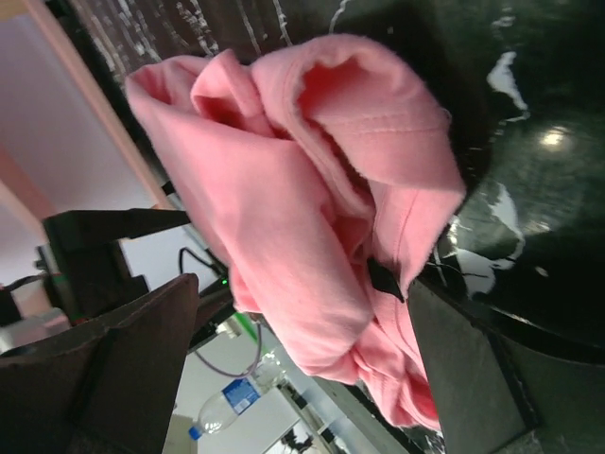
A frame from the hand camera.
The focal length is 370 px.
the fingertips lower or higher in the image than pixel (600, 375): higher
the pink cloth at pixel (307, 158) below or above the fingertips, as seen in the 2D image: above
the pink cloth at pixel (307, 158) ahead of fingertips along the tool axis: 1.9 cm
